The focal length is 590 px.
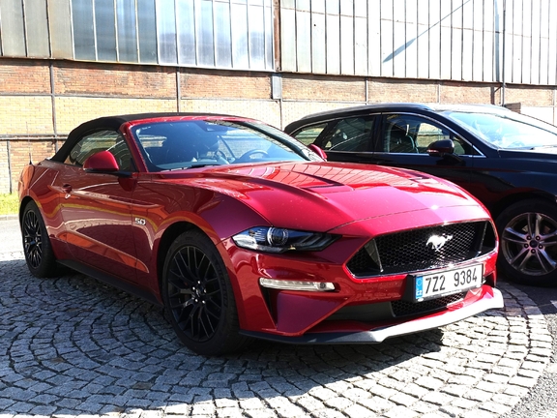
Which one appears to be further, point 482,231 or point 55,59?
point 55,59

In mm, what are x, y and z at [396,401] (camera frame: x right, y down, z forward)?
(606, 982, 2992)

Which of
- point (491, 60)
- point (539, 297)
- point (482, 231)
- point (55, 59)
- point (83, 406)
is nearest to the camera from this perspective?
point (83, 406)

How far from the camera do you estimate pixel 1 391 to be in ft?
10.7

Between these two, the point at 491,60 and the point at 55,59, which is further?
the point at 491,60

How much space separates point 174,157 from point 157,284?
1004 mm

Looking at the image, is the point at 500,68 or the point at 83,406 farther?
the point at 500,68

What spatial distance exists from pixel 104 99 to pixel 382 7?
486 inches

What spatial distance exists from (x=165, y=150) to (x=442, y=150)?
2.77 meters

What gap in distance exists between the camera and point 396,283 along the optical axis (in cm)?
318

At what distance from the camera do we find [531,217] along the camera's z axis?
523 centimetres

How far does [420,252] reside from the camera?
3.38 metres

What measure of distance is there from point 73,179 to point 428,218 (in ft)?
10.5

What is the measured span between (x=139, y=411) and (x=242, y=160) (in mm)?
2151

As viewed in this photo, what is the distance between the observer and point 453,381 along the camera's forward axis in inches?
127

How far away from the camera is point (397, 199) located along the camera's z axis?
3503 mm

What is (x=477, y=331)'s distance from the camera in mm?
4010

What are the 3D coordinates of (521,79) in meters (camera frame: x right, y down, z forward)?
(12.35, -6.55, 29.63)

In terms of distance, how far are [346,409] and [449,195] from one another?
1608 millimetres

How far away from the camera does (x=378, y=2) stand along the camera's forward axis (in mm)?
24413

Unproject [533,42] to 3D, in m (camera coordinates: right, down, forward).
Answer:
(12.98, -8.49, 29.72)

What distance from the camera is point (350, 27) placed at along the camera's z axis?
23.8 metres

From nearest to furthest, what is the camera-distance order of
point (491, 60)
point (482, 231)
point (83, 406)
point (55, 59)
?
point (83, 406) < point (482, 231) < point (55, 59) < point (491, 60)
